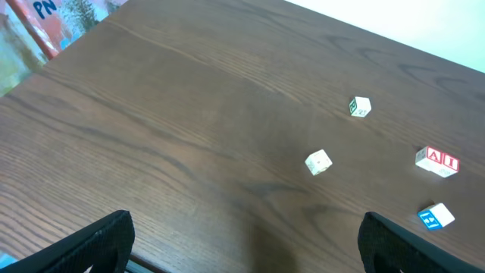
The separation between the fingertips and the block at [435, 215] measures 44.4 centimeters.
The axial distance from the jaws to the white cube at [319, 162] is 29.2 centimeters.
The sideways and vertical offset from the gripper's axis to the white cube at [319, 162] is 13.0 centimeters right and 15.6 centimeters down.
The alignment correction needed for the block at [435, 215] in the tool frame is 31.1 centimeters right and 21.8 centimeters down.
